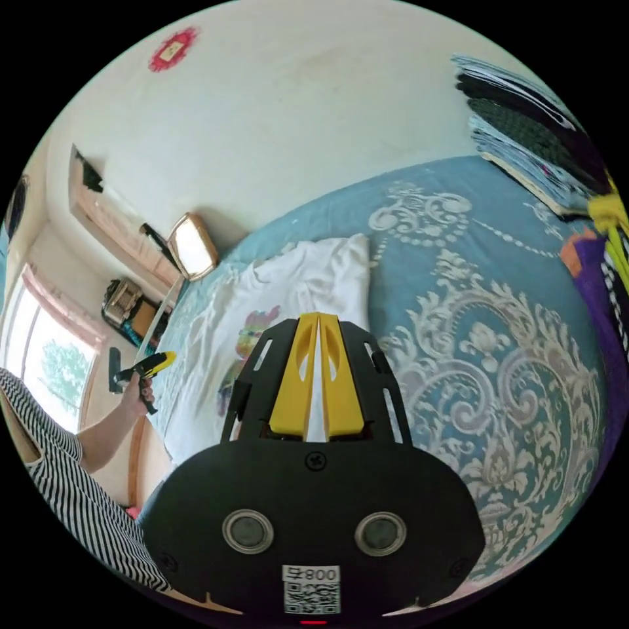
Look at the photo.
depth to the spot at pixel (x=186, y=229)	78 centimeters.
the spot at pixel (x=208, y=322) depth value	55 centimeters.
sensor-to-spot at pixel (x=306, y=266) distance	41 centimeters.
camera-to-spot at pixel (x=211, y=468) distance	4 centimeters.
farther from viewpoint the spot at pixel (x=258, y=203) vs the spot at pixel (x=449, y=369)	The spot at pixel (x=258, y=203).
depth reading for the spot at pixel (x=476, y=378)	15 centimeters.
